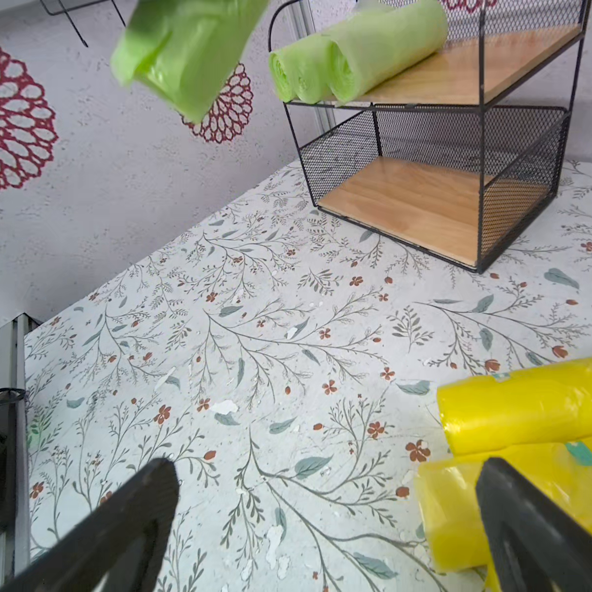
Query: Which way is the green roll @ column 381, row 44 from the fingertips, left or right, and how far (meters)? A rough figure will do.
Result: 0.05 right
Query: vertical gripper-frame offset to the green roll @ column 381, row 44 (meters)? A rough figure will do.
Result: 0.14 up
Query: Tell me how much farther the gripper must advance to line up with the green roll @ column 381, row 44. Report lengths in meters. A rough figure will do. Just the number.
Result: 0.32
